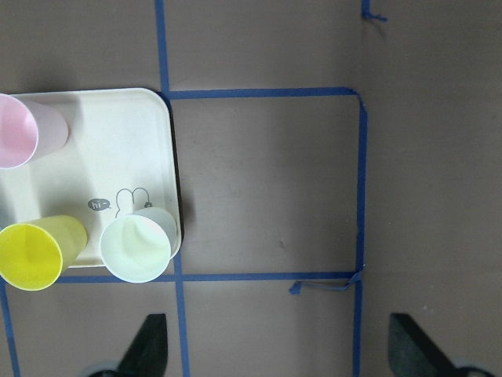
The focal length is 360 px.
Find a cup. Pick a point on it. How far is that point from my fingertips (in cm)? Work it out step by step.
Where the fingertips would meet: at (281, 320), depth ≈ 16.0 cm
Cup: at (39, 249), depth ≈ 45.0 cm
Ahead = object depth - fingertip depth = 45.0 - 16.0 = 29.0 cm
Right of the fingertips ≈ -27.7 cm
Down from the fingertips ≈ 1.6 cm
Total distance = √(ahead² + right² + down²) = √(29.0² + (-27.7)² + 1.6²) = 40.1 cm
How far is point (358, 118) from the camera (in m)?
0.446
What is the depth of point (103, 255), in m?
0.392
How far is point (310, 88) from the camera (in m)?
0.439
